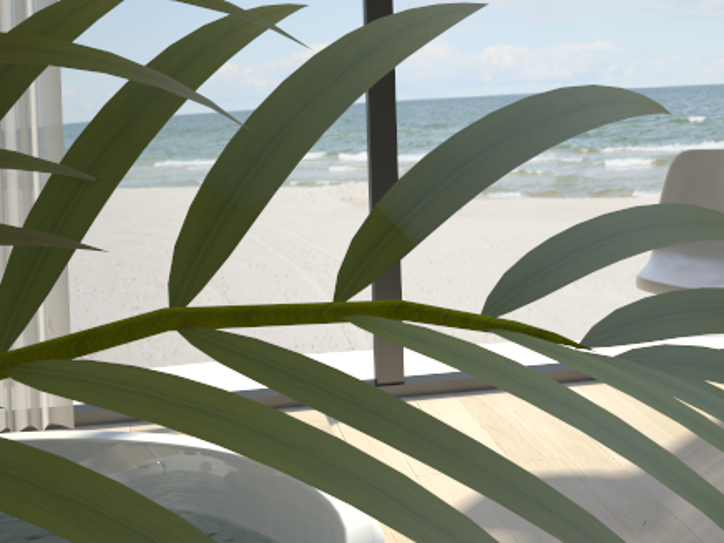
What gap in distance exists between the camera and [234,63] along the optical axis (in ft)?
46.3

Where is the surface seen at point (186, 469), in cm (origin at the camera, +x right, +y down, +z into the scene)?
(-37, 41, 328)

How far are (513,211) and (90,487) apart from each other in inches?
566

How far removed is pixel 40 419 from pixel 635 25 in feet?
36.7

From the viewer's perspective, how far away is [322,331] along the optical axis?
48.2 feet

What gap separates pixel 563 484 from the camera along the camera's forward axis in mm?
3396

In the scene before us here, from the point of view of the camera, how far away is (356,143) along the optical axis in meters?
14.4

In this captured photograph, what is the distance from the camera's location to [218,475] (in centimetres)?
323

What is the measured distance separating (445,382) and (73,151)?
3.84 metres

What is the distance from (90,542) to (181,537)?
15 millimetres

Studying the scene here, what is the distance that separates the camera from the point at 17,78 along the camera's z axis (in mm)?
388

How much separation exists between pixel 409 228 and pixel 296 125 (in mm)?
43

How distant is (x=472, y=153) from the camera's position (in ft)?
1.33

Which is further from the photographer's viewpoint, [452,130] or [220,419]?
[452,130]

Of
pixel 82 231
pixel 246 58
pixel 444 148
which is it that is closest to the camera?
pixel 82 231

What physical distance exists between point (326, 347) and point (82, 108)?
3.31 meters

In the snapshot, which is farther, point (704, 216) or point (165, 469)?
point (165, 469)

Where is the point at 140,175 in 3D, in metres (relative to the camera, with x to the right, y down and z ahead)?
(-2.09, -0.92, 14.13)

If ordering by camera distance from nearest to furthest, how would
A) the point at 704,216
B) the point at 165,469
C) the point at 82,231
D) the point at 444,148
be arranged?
the point at 82,231 → the point at 444,148 → the point at 704,216 → the point at 165,469

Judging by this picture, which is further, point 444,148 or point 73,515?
point 444,148

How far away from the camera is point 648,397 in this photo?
0.36 metres

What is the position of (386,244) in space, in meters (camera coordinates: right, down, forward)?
(0.01, -0.01, 0.38)

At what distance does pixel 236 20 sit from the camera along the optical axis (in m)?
0.42
